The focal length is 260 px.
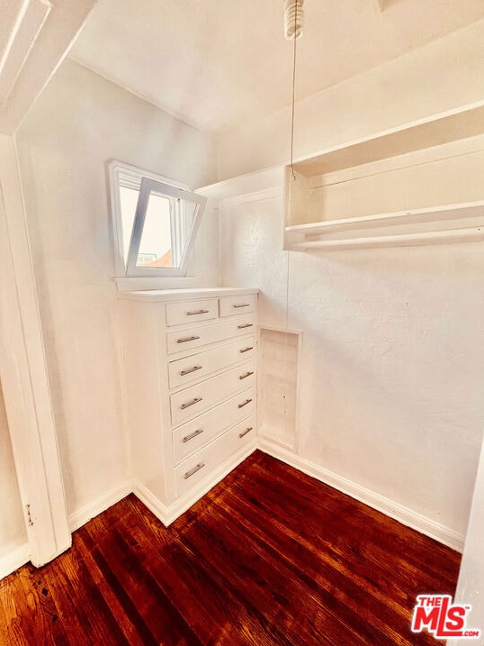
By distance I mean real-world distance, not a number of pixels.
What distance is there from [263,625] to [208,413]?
996 mm

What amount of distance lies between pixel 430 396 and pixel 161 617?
168 centimetres

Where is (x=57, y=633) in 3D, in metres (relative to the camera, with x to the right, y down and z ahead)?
(-0.77, 1.30, 1.09)

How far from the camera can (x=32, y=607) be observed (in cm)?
118

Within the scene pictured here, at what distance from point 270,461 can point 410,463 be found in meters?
1.00

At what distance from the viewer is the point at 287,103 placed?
1.74 meters

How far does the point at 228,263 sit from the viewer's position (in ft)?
7.40

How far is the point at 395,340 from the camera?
59.8 inches

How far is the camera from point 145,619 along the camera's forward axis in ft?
3.71

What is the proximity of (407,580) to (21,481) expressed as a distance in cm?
198

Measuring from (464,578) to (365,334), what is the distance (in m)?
1.10

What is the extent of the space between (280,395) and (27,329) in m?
1.74

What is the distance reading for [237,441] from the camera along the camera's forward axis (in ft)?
6.77

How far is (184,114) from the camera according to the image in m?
1.83

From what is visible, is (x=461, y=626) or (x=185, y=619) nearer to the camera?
(x=461, y=626)

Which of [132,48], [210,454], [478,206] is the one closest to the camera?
[478,206]

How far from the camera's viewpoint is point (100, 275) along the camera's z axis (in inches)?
61.6

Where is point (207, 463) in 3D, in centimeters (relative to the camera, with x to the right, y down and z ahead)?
(-24, 98, 181)

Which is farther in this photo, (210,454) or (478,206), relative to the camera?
(210,454)

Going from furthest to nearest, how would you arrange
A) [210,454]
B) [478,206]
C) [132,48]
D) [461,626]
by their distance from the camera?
[210,454], [132,48], [478,206], [461,626]

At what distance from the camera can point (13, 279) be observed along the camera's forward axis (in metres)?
1.19

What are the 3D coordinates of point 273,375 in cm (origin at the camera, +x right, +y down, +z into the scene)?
(26, 44, 220)
